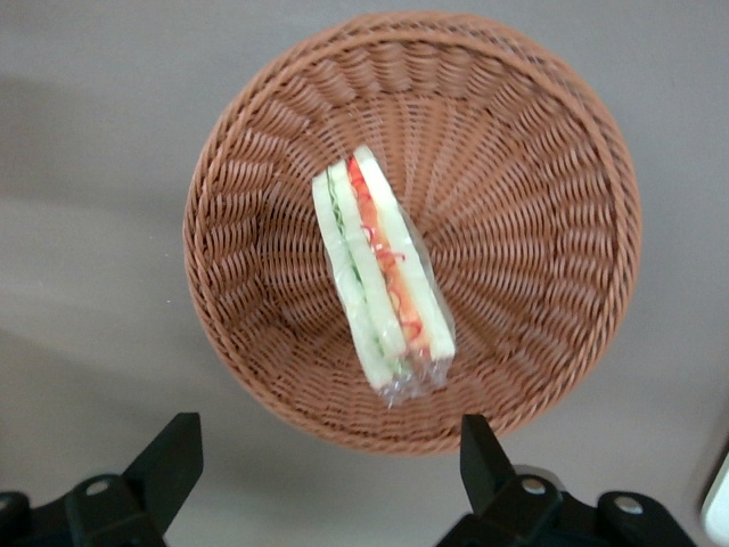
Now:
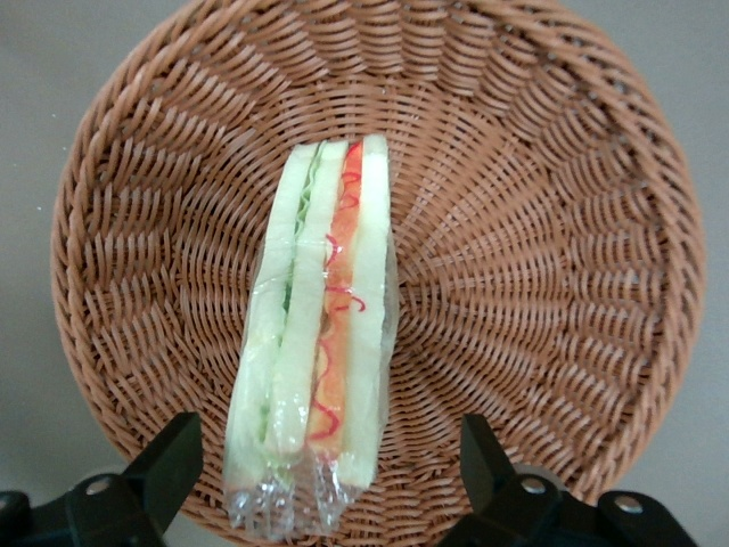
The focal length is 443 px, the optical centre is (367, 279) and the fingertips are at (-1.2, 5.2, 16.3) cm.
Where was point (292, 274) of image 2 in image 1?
[352, 258]
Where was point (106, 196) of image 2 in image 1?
[213, 236]
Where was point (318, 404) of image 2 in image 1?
[404, 322]
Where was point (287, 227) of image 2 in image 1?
[335, 233]
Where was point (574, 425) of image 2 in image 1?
[567, 324]
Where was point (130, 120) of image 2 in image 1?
[218, 182]
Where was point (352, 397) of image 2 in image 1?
[421, 309]
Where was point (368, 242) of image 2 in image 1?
[388, 217]
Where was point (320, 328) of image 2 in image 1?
[385, 281]
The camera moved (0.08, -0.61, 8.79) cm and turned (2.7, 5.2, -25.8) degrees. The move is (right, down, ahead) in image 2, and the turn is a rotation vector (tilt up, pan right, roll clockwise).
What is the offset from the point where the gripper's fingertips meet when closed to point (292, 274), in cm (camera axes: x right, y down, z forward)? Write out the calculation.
Same point in image 1: (352, 258)
Lens distortion: small
With the camera's turn undone = (352, 258) rotated by (-2.7, -5.2, 25.8) degrees = (319, 265)
Parallax in x = 319 - 292 = 27 px
Pixels from centre = 319 - 367 = -48 px
Depth = (focal length · move right - pixels from centre · move ahead) / parallax = (443 · 0.08 - (-48) · 8.79) / 27 = (35.44 - (-421.92)) / 27 = 457.36 / 27 = 16.9 cm
Right of the camera = (x - centre x) · depth / focal length = (292 - 367) · 16.9 / 443 = -2.9 cm
Down from the camera = (y - centre y) · depth / focal length = (274 - 279) · 16.9 / 443 = -0.2 cm
Offset = (right, down, depth) - fingertips = (-2.9, -0.2, 16.9) - (-1.2, 5.2, 16.3) = (-1.7, -5.4, 0.6) cm
Between the fingers? no
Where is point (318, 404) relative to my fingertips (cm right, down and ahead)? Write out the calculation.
Same point in image 1: (404, 322)
Lens distortion: small
With the camera's turn undone = (404, 322) rotated by (-2.7, -5.2, 25.8) degrees = (338, 345)
Parallax in y = 345 - 404 = -59 px
Pixels from centre = 345 - 279 = 66 px
Depth = (focal length · move down - pixels from centre · move ahead) / parallax = (443 · (-0.61) - 66 · 8.79) / (-59) = (-270.23 - 580.14) / (-59) = -850.37 / (-59) = 14.4 cm
Right of the camera = (x - centre x) · depth / focal length = (318 - 367) · 14.4 / 443 = -1.6 cm
Down from the camera = (y - centre y) · depth / focal length = (404 - 279) · 14.4 / 443 = 4.1 cm
Offset = (right, down, depth) - fingertips = (-1.6, 4.1, 14.4) - (-1.2, 5.2, 16.3) = (-0.4, -1.1, -1.9) cm
Between the fingers? maybe
